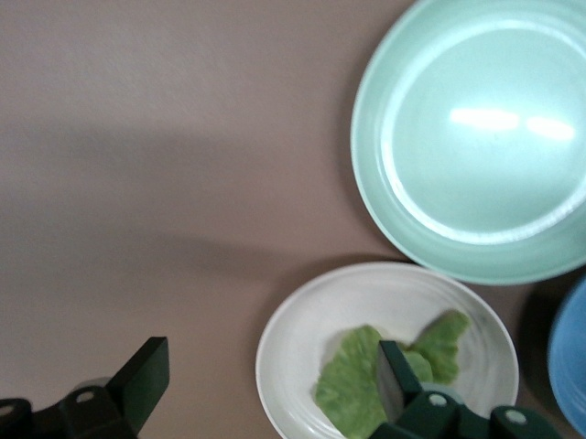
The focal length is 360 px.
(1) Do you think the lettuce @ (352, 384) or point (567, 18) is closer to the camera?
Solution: Point (567, 18)
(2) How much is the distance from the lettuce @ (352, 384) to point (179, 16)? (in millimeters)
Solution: 312 mm
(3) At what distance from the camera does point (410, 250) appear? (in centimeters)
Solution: 24.3 cm
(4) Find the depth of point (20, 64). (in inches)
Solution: 10.7 in
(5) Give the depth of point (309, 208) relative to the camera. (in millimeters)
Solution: 272 mm
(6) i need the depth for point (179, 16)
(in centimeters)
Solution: 24.9 cm
